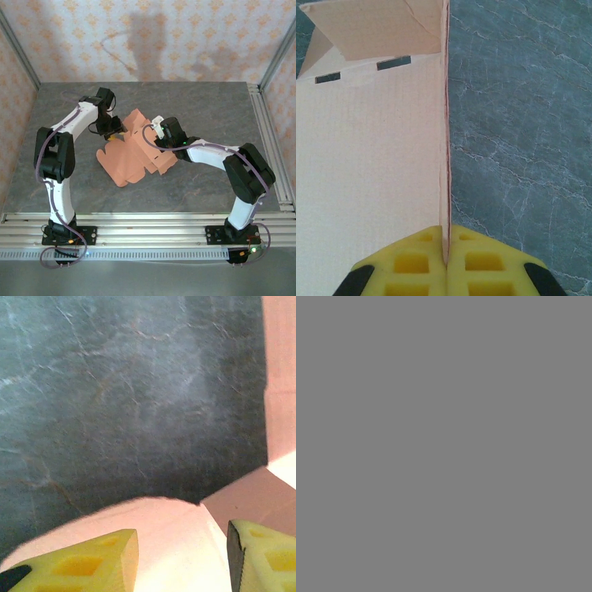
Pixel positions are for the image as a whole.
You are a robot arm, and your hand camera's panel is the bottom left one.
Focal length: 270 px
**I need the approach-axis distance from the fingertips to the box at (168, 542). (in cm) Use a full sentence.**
The box at (168, 542) lies ahead of the gripper tips, along the gripper axis, by 6.9 cm.

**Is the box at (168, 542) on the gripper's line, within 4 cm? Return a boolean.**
false

